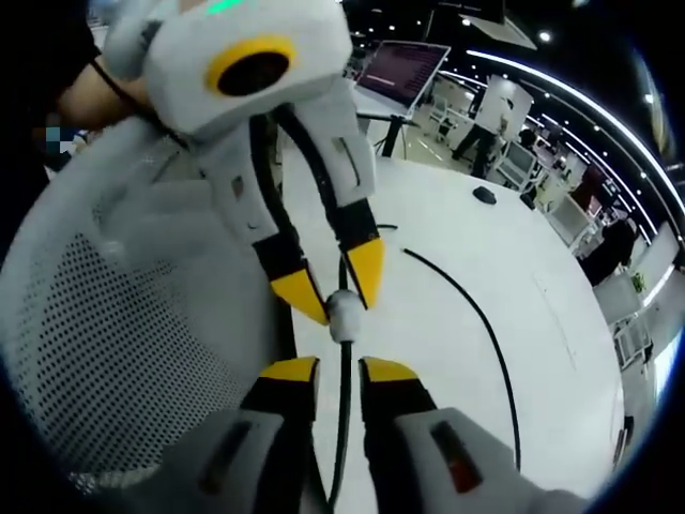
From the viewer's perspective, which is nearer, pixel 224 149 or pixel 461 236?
pixel 224 149

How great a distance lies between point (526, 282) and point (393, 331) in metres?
0.383

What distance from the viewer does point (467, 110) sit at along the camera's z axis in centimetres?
369.2

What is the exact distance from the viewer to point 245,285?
25.9 cm

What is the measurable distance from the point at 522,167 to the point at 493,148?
0.970m

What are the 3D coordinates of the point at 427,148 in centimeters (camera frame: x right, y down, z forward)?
(148.9, -196.9, 343.9)

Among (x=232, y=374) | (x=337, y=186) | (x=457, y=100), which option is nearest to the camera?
(x=337, y=186)

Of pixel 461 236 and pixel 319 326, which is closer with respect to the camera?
pixel 319 326

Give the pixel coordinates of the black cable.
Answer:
(343, 428)

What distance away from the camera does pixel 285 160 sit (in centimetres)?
48.1

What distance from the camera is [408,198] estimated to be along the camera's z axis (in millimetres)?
476

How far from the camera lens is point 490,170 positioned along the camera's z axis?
2480 mm

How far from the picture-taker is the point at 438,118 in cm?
357.6

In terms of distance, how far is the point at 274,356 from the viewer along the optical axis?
0.220m

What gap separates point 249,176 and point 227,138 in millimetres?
20

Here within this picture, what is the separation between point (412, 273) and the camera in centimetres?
33.3

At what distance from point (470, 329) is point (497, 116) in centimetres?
364.2

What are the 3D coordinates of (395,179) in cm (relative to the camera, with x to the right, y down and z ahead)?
(13.0, -20.0, 52.5)
